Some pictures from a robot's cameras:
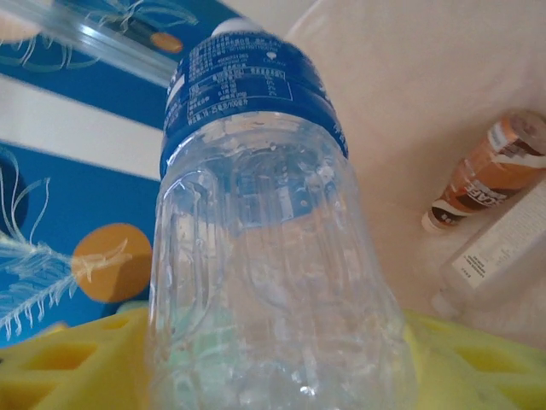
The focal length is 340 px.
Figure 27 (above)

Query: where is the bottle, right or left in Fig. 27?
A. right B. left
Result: A. right
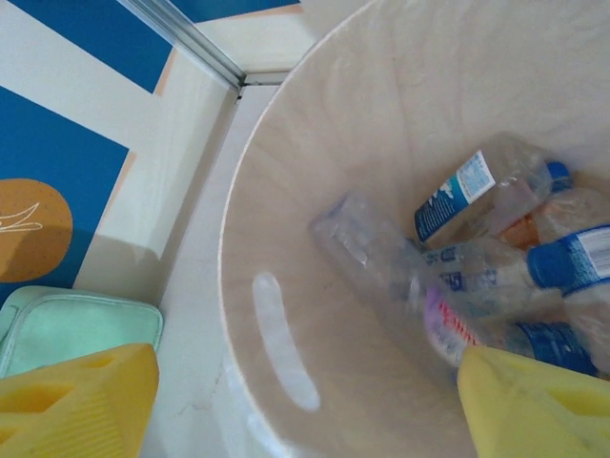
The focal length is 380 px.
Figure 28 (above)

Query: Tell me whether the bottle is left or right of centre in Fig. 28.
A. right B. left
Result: A. right
